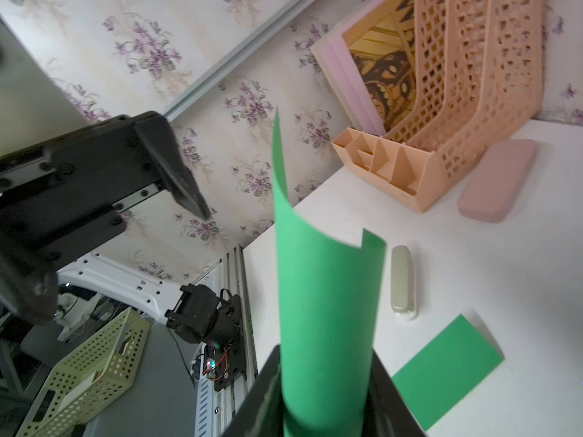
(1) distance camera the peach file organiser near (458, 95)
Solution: about 509 millimetres
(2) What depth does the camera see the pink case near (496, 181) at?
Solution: about 405 millimetres
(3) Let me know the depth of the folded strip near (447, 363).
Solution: about 300 millimetres
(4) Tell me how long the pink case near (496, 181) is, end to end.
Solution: about 162 millimetres
